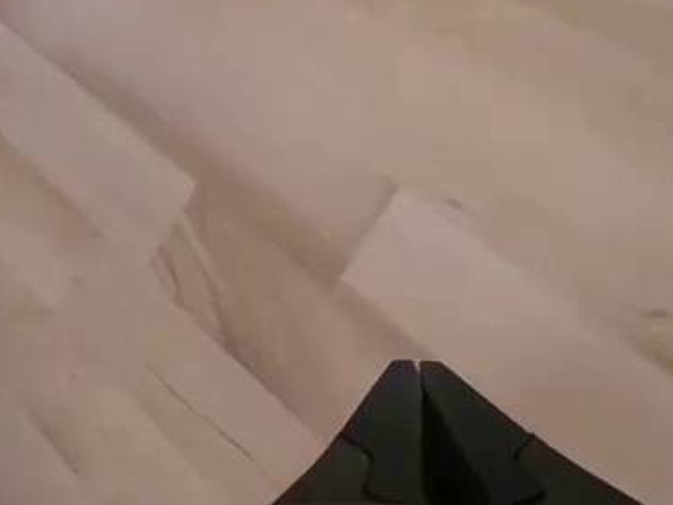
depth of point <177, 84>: 27.0 cm
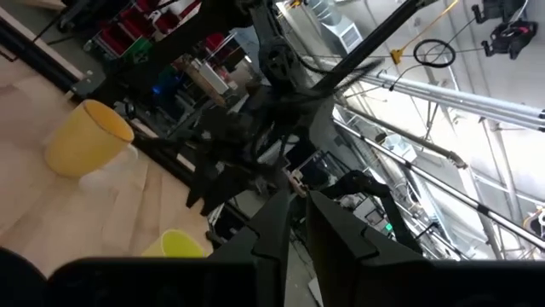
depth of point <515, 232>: 313.0 cm
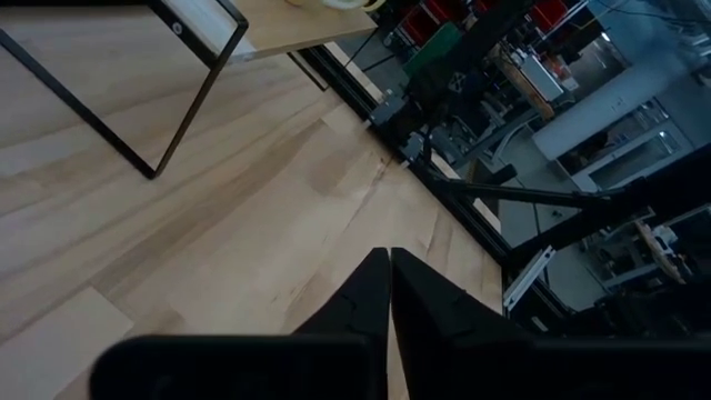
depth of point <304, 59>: 68.4 cm
